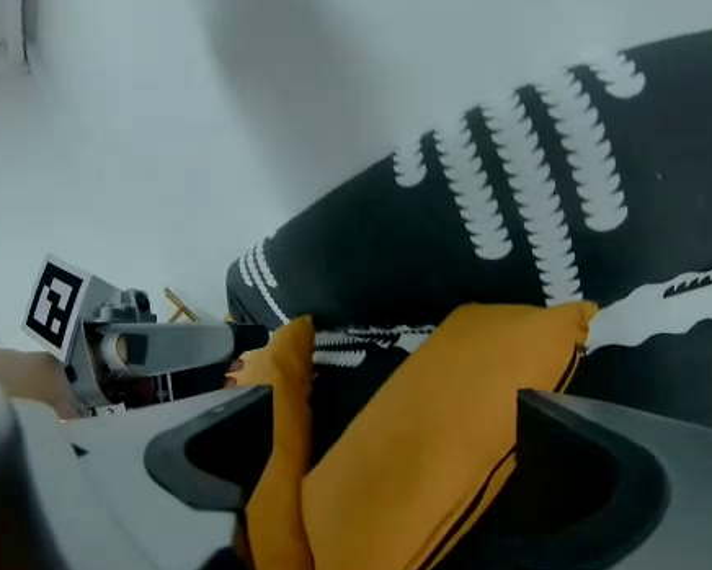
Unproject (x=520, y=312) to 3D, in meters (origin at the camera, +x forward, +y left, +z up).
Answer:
(0.222, -0.168, -0.031)

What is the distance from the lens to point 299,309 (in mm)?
634

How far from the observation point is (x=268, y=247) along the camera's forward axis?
0.607 m

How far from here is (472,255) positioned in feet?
0.992

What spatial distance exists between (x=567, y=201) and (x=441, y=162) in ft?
0.509

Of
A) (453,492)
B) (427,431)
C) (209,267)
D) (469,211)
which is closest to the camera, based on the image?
(453,492)

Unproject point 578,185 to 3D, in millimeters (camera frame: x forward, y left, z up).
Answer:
(188, -233, 105)

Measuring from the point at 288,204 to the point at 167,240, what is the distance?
2.799 feet

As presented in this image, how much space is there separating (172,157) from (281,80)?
0.477m

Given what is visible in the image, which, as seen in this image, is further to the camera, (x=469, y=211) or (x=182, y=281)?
(x=182, y=281)

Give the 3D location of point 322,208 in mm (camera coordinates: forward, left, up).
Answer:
(452, 64, 143)

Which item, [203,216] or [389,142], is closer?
[389,142]

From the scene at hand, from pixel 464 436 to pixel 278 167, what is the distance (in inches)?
20.63

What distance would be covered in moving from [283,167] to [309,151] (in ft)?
0.257

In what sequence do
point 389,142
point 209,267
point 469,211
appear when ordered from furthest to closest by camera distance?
1. point 209,267
2. point 389,142
3. point 469,211

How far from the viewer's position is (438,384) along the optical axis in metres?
0.225

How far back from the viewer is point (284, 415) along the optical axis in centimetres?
35.6

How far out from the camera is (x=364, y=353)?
49.7cm

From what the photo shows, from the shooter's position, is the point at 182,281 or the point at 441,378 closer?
the point at 441,378

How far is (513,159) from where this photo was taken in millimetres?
220

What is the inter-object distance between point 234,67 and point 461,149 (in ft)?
1.404

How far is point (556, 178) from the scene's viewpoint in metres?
0.201

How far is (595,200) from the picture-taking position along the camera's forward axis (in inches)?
7.22
